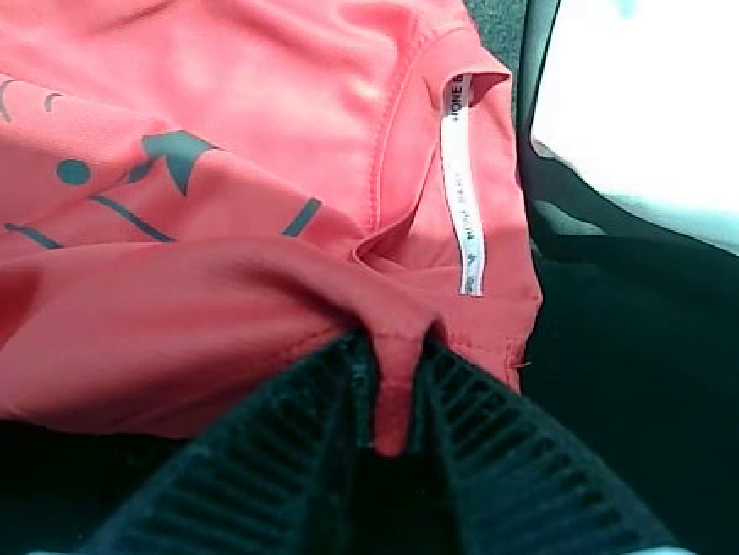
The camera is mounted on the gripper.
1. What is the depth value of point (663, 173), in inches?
Maybe 10.0 inches.
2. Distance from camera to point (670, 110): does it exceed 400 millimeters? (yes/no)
No.
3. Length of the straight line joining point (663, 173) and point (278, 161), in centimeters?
Estimated: 13.0 centimeters.
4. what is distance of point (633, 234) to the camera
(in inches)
The camera is 10.2 inches from point (633, 234).
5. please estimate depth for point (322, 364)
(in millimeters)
Looks like 126 millimeters.
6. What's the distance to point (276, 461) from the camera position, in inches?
Close to 4.1 inches.
